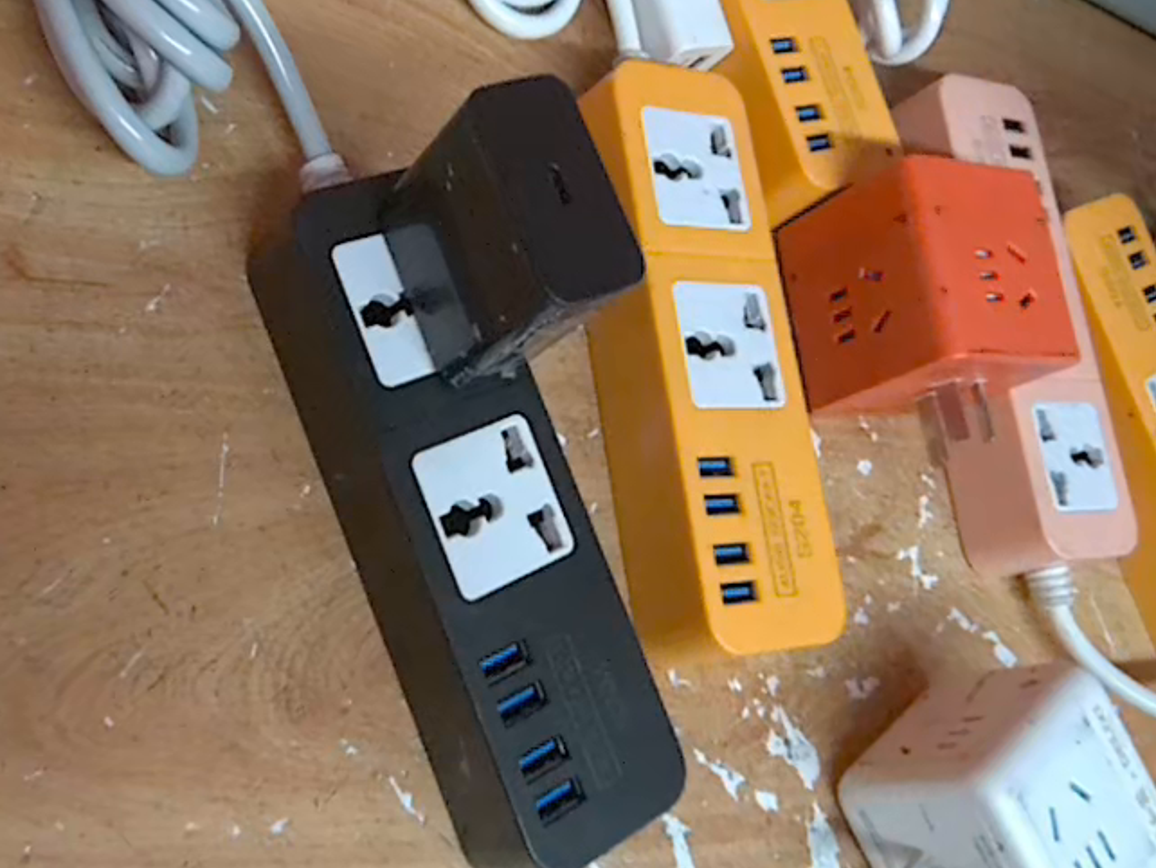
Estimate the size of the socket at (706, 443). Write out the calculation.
Actual size ≈ 15.6 cm
Endpoints: (632, 62), (747, 654)
Size in the image = √((747 - 632)² + (654 - 62)²) = 603 px
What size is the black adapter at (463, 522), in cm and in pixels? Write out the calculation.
Actual size ≈ 15.6 cm
Endpoints: (333, 188), (594, 858)
Size in the image = √((594 - 333)² + (858 - 188)²) = 719 px
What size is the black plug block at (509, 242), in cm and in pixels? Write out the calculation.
Actual size ≈ 4.9 cm
Endpoints: (452, 115), (553, 338)
Size in the image = √((553 - 452)² + (338 - 115)²) = 245 px
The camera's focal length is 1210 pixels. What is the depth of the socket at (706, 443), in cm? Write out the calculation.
Distance from the camera = focal length · actual size / size in the image = 1210 · 15.6 / 603 = 31.3 cm
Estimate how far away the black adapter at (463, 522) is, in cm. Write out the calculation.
Distance from the camera = focal length · actual size / size in the image = 1210 · 15.6 / 719 = 26.3 cm
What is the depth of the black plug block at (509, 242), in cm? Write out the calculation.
Distance from the camera = focal length · actual size / size in the image = 1210 · 4.9 / 245 = 24.2 cm
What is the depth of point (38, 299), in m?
0.277
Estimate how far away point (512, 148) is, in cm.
25.5
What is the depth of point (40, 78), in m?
0.291
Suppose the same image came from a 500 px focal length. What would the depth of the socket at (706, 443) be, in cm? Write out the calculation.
Distance from the camera = focal length · actual size / size in the image = 500 · 15.6 / 603 = 12.9 cm
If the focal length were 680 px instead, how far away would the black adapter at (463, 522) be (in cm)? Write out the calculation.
Distance from the camera = focal length · actual size / size in the image = 680 · 15.6 / 719 = 14.8 cm
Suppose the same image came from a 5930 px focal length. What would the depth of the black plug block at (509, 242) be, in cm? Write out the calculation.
Distance from the camera = focal length · actual size / size in the image = 5930 · 4.9 / 245 = 118.6 cm
